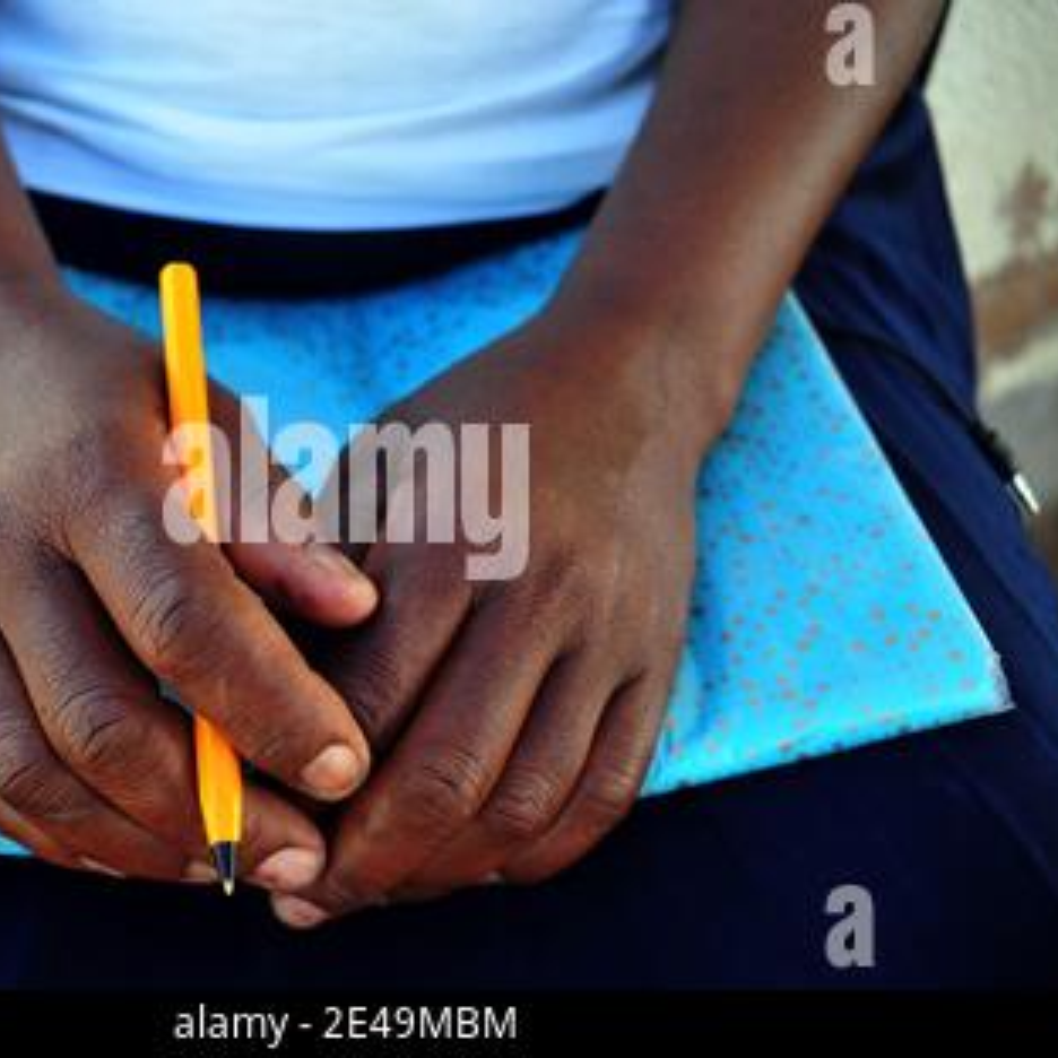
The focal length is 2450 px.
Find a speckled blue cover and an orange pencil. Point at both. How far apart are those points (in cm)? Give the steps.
Speckled blue cover: pixel (757, 612), depth ≈ 58.1 cm
Orange pencil: pixel (201, 510), depth ≈ 53.8 cm
Offset in the image plane ≈ 13.1 cm
Depth offset = 58.1 - 53.8 = 4.3 cm
Total distance = sqrt(offset in the image plane^2 + depth offset^2) = sqrt(13.1^2 + 4.3^2) = 13.8 cm
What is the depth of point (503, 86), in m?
0.66
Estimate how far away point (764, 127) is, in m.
0.62
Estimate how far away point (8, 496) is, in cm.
54.8
